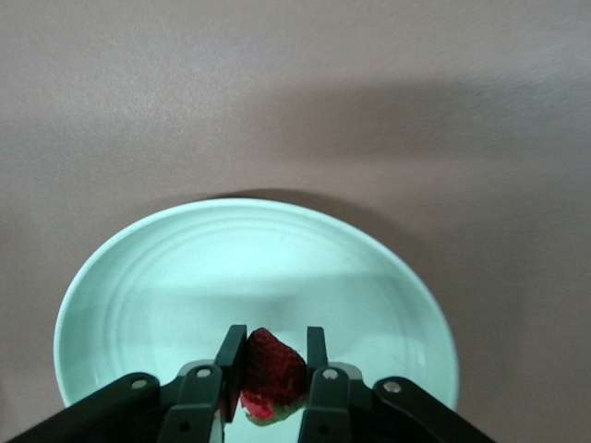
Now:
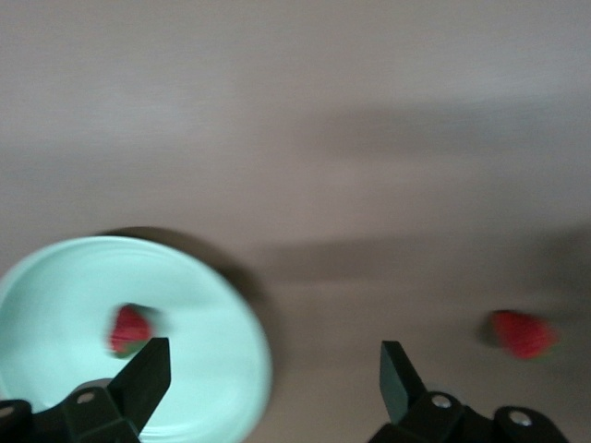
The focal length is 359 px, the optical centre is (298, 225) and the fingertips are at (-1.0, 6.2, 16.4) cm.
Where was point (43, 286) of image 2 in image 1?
[124, 274]
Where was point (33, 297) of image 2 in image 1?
[112, 288]
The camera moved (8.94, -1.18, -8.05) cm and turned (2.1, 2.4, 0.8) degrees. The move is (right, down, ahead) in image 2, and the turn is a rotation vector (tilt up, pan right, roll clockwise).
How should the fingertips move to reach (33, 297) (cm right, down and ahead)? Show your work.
In image 1: (112, 288)
Lens distortion: small
With the camera's turn undone = (112, 288) rotated by (-2.1, -2.4, -0.8) degrees = (92, 306)
Disparity in x = 92 − 33 = 59 px
Pixels from centre = 92 − 298 = -206 px
Depth = (focal length × move right − pixels from centre × move ahead) ÷ disparity = (359 × 8.94 − (-206) × (-8.05)) ÷ 59 = (3209.46 − 1658.3) ÷ 59 = 1551.16 ÷ 59 = 26.3 cm
Right of the camera ≈ -19.6 cm
Down from the camera ≈ 5.4 cm
Offset = (right, down, depth) − fingertips = (-19.6, 5.4, 26.3) − (-1.0, 6.2, 16.4) = (-18.6, -0.8, 9.9) cm
Would the fingertips close on that exact spot? no
